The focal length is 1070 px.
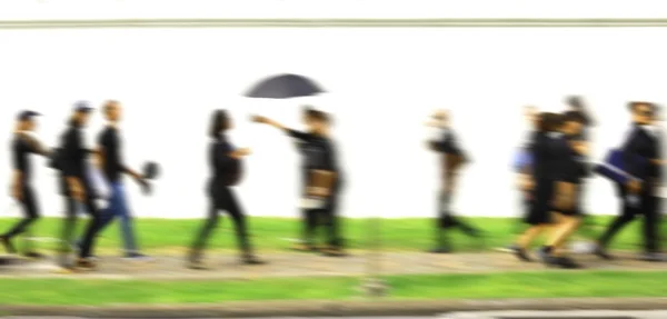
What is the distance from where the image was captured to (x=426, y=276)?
10758 millimetres

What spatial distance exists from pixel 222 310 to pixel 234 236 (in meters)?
4.01

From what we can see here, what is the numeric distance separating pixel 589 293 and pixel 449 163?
2.73 meters

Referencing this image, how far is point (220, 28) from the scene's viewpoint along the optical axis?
14.2 metres

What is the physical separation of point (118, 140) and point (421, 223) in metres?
4.36

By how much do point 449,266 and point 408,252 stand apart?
1.08 meters

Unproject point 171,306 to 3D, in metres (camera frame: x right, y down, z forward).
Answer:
(-1.43, 1.30, 9.48)

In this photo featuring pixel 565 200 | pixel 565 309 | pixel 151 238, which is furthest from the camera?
pixel 151 238

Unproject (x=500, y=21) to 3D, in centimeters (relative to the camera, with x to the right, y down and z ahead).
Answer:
(221, -182, 1410)

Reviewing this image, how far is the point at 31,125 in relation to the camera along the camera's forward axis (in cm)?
1173

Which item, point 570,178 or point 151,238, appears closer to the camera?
point 570,178

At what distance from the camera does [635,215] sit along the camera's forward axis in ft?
39.2

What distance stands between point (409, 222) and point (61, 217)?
4565 millimetres

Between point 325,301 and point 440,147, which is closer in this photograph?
point 325,301

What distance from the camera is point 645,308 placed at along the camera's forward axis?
962 cm

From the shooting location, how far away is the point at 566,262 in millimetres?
11312

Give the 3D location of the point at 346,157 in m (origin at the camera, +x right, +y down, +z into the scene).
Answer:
(0.17, -0.03, 14.05)

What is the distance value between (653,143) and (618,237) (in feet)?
5.82

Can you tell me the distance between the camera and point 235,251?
42.0 ft

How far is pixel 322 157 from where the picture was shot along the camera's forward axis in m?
12.0

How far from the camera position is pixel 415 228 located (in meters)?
13.9

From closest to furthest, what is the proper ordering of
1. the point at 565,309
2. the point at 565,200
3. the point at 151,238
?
the point at 565,309 < the point at 565,200 < the point at 151,238

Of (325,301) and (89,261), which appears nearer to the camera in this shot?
(325,301)
